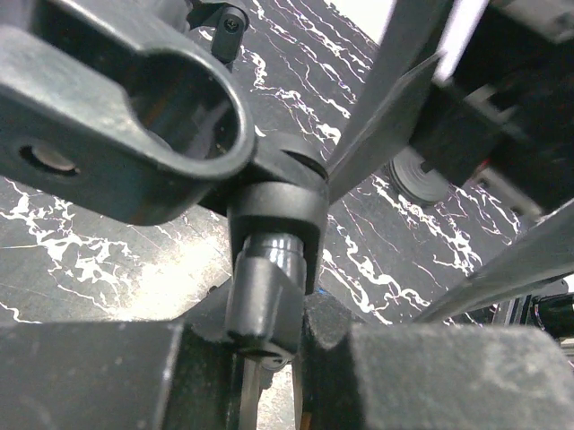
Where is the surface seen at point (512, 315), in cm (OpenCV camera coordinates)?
(34.4, 14.5, 51.4)

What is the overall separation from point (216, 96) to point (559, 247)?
12.0 centimetres

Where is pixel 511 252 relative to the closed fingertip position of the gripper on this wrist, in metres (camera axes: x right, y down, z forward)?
(0.083, -0.006, -0.027)

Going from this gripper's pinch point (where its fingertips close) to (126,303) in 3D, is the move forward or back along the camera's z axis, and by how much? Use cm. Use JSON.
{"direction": "forward", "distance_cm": 17.3}

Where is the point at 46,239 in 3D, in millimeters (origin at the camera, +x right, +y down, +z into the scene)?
(-213, 20, 317)

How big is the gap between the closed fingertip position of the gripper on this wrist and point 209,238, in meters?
0.241

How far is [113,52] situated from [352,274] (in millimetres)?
408

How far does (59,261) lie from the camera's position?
0.314 metres

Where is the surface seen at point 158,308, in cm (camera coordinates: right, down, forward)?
(-11.6, 8.6, 33.2)

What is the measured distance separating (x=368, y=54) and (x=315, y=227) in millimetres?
647

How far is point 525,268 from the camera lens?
12.1cm

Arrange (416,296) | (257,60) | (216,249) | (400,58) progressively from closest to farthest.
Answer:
1. (400,58)
2. (216,249)
3. (416,296)
4. (257,60)

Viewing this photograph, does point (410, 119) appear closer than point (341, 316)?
No

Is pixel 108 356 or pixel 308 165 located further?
pixel 308 165

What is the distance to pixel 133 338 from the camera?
0.108ft

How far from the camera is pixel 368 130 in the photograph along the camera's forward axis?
0.151 metres

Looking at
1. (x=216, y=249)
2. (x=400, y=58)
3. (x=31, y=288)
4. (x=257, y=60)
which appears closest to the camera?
(x=400, y=58)

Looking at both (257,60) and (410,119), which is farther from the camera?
(257,60)

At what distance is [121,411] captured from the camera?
0.029 meters

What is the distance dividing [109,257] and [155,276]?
0.046 metres

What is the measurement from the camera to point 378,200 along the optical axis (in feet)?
1.629

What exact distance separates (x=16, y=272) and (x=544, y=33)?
383mm

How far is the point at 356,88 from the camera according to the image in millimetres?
575

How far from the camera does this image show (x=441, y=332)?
1.33 inches

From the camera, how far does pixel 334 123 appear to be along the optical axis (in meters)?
0.522

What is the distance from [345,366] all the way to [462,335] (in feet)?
0.049

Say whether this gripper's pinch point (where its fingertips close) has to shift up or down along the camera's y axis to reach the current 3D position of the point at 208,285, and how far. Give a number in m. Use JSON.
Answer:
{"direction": "down", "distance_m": 0.051}
